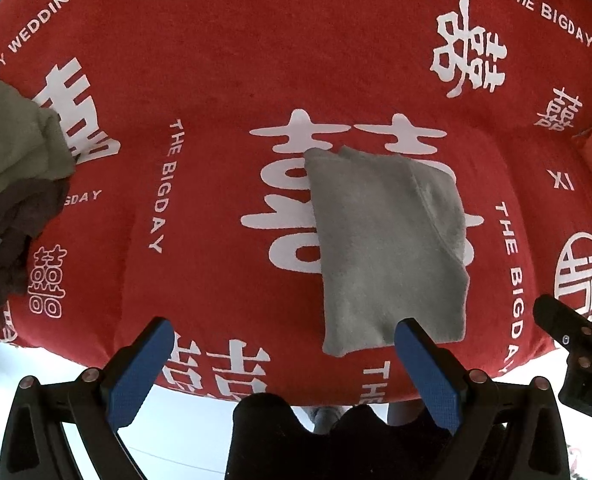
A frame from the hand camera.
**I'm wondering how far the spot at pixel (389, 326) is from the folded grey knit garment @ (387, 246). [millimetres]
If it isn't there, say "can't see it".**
102mm

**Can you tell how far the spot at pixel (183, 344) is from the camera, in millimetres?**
367mm

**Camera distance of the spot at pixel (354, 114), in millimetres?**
454mm

